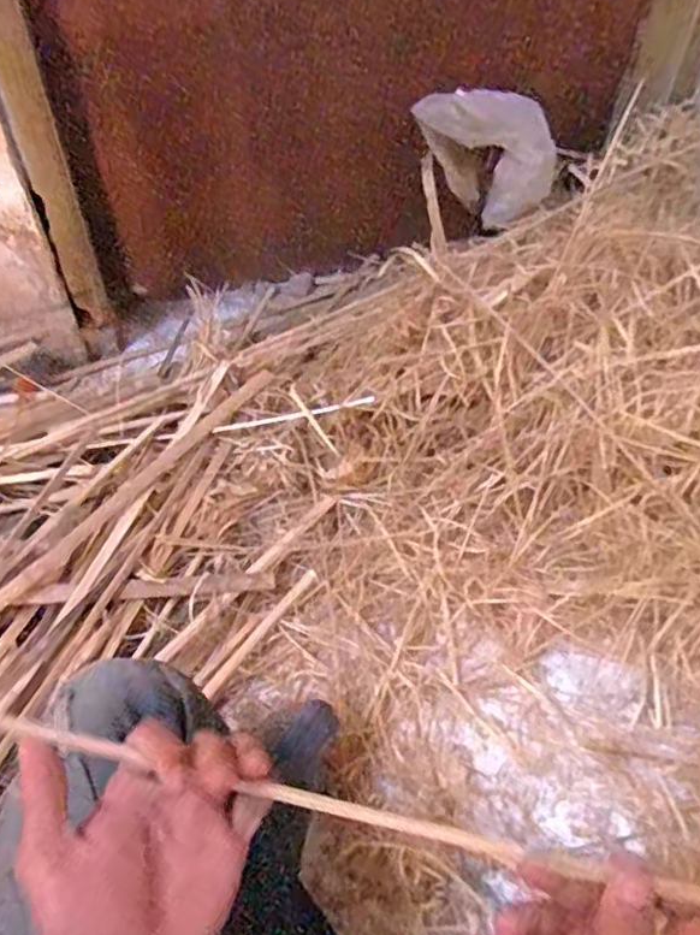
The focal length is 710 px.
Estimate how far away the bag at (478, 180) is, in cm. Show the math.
Endpoints: (436, 92), (505, 229)
Real size ≈ 21.1 cm
Apparent size = √((505 − 436)² + (229 − 92)²) = 153 px
Distance = focal length × real size ÷ apparent size = 710 × 21.1 ÷ 153 = 97.9 cm
